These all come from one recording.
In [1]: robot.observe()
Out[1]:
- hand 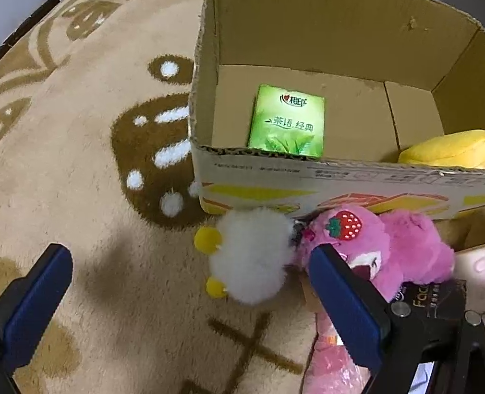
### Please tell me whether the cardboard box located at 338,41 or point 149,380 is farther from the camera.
cardboard box located at 338,41

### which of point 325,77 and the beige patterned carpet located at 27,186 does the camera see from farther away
point 325,77

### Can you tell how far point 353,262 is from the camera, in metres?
0.155

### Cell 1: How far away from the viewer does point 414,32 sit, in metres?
0.196

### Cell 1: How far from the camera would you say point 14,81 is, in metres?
0.254

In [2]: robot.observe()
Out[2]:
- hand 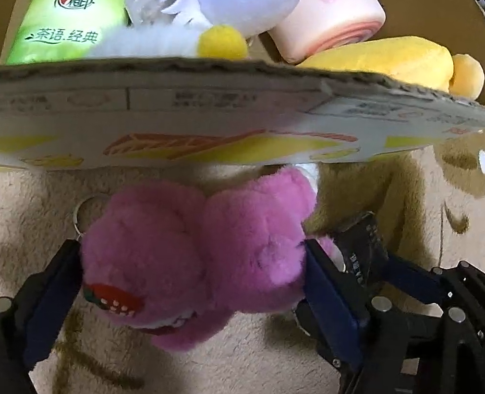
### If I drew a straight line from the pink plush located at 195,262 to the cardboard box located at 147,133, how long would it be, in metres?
0.050

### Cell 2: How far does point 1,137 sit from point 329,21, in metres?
0.148

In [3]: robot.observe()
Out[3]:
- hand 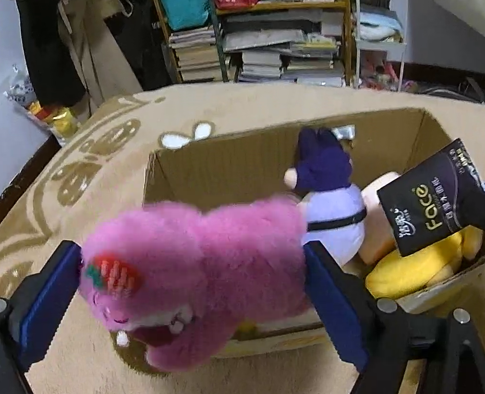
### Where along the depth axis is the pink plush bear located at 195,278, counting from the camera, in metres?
0.100

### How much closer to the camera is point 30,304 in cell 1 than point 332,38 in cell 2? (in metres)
0.068

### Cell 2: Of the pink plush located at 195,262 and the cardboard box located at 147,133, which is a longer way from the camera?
pink plush

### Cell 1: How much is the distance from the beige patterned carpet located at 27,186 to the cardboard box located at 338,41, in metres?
0.295

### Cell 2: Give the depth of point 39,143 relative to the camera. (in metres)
0.068

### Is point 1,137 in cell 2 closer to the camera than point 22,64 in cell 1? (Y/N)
Y

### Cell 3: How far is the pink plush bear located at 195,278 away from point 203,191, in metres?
0.164

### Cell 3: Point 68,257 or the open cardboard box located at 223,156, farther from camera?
open cardboard box located at 223,156

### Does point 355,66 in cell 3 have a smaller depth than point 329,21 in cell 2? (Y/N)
N

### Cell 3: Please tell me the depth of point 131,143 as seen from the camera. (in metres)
0.419

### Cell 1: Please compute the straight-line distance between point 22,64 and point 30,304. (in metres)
0.345

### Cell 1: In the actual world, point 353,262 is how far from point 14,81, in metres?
0.384

